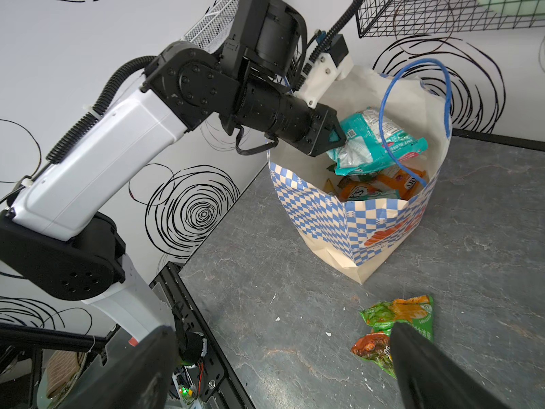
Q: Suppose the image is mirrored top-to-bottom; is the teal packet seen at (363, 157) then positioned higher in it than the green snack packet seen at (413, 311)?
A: No.
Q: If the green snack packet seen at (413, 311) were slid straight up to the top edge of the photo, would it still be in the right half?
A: Yes.
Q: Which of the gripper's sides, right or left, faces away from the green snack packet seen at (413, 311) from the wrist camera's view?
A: Left.
